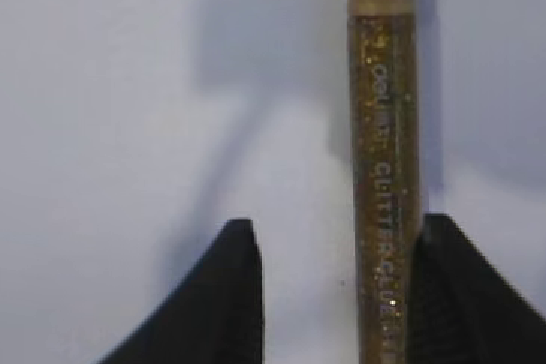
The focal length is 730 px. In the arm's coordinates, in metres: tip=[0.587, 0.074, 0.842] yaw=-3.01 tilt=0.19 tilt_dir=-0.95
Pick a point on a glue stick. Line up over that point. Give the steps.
Glue stick: at (379, 186)
Going straight down, the gripper lands at: (343, 155)
Gap right in the image ≈ 0.007 m
Gap up in the image ≈ -0.005 m
Image right, in the arm's axes = (cos(yaw), sin(yaw)) = (cos(-3.01), sin(-3.01)) = (-0.991, -0.131)
Image up, in the arm's axes = (-sin(yaw), cos(yaw)) = (0.131, -0.991)
Move = gap right × image right + gap up × image up = 0.007 × (-0.991, -0.131) + (-0.005) × (0.131, -0.991) = (-0.008, 0.004) m
Goal = tip + move = (0.587, 0.074) + (-0.008, 0.004) = (0.579, 0.078) m
Length of the move = √((-0.008)² + 0.004²) = 0.009 m
Already lined up (within 0.02 m)? 0.009 < 0.02, so yes
